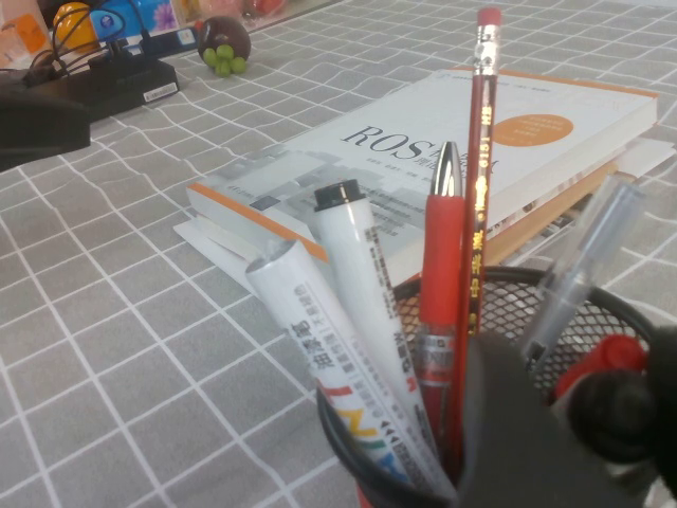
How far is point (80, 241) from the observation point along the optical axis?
1.564ft

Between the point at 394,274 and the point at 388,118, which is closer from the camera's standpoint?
the point at 394,274

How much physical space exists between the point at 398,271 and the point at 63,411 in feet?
0.597

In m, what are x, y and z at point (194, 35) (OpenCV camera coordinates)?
(-0.208, -0.347, 0.987)

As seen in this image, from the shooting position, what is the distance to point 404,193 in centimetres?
36.8

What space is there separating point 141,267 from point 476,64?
302mm

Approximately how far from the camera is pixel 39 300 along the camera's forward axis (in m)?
0.418

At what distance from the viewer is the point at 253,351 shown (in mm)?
338

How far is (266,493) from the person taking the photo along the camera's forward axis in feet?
0.856

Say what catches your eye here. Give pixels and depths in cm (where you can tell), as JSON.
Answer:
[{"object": "red pen", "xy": [441, 264], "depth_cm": 18.8}, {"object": "clear pen", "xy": [578, 264]}]

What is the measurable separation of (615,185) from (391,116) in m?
0.314

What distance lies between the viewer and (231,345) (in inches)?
13.58

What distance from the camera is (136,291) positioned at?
1.335 ft

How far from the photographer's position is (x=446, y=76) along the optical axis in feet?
1.716

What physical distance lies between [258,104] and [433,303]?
1.719ft

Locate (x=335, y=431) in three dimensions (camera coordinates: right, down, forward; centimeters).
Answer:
(0.1, 4.1, 15.5)

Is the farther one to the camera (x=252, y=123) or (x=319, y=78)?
(x=319, y=78)

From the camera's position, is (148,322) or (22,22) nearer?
(148,322)
